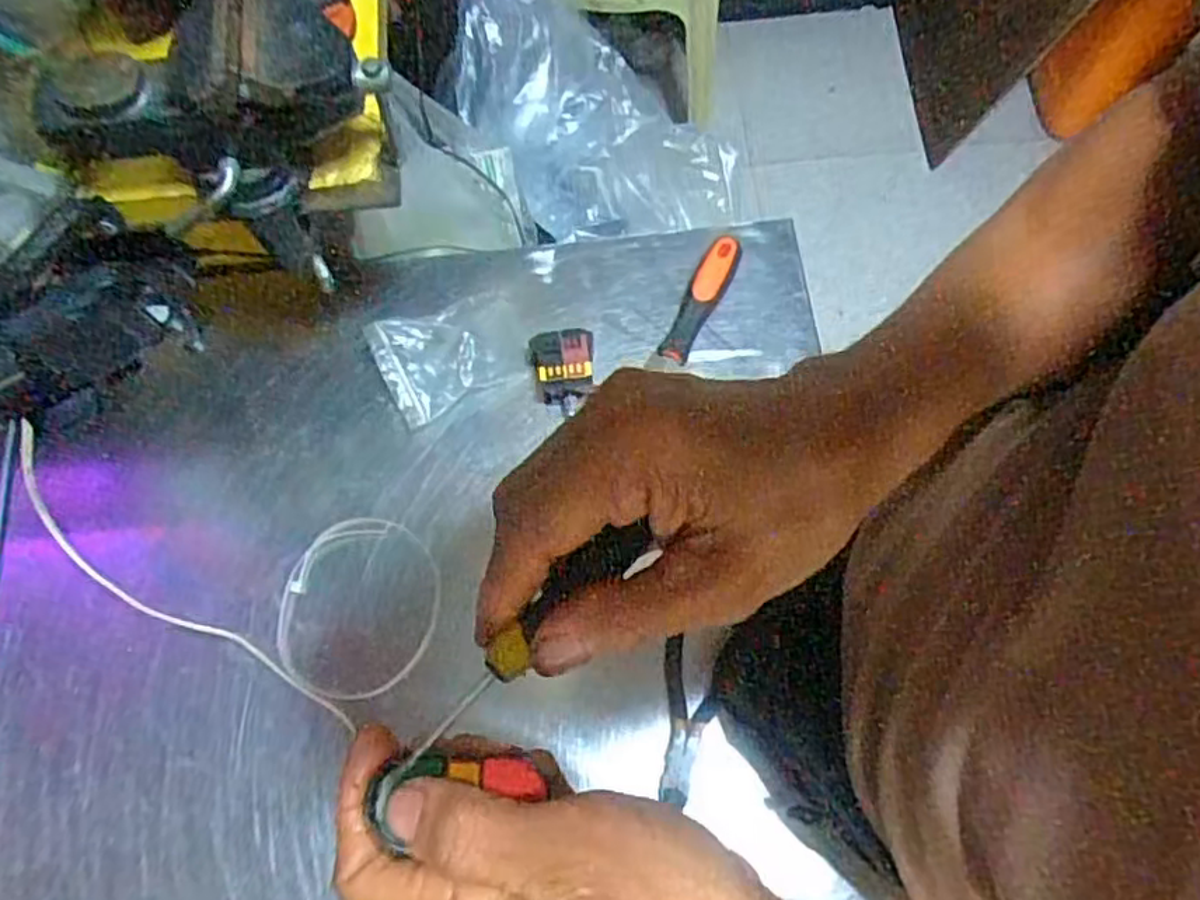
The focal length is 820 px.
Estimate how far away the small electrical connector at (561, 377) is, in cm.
60.9
